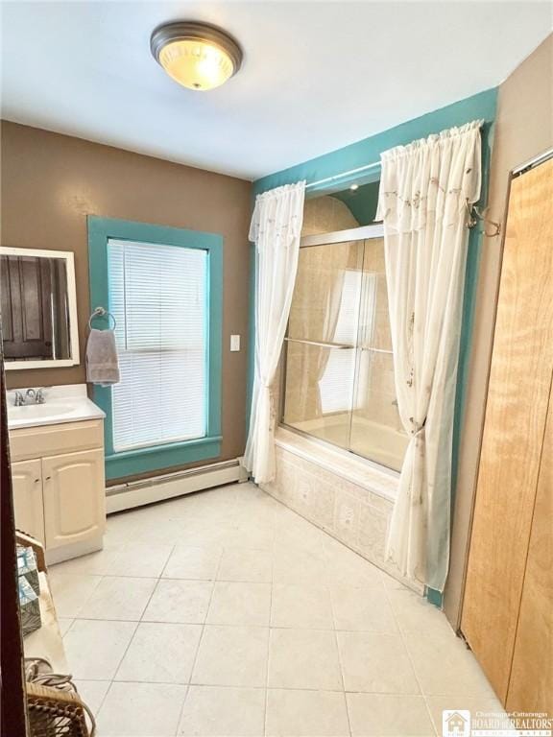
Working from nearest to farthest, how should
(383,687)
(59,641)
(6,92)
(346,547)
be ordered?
(59,641) < (383,687) < (6,92) < (346,547)

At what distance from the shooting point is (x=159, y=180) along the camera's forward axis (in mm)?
2613

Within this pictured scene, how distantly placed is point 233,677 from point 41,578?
34.9 inches

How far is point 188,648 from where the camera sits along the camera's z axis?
5.51 feet

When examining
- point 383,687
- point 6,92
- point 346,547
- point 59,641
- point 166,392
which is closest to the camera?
point 59,641

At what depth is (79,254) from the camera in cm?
240

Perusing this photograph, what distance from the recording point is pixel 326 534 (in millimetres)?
2562

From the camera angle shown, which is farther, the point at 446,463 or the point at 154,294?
the point at 154,294

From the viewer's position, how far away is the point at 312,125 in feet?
6.72

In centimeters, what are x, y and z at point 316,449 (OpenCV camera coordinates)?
(29, 59, 286)

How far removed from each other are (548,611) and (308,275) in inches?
99.7

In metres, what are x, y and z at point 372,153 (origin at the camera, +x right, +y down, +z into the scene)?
(0.53, -1.19, 2.16)

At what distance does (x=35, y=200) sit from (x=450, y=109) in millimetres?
2220

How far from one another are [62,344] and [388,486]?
6.97 ft

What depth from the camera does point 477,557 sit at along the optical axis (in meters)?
1.64

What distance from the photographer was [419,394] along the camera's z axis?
1.88 metres

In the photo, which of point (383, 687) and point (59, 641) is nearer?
point (59, 641)

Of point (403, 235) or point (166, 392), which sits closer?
point (403, 235)

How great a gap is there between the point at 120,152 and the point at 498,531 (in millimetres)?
2853

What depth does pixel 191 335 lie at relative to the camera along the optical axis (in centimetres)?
294

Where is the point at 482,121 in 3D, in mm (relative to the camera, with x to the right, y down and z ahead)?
(861, -1034, 1638)

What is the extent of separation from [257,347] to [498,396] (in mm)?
1784

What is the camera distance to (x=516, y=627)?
139cm
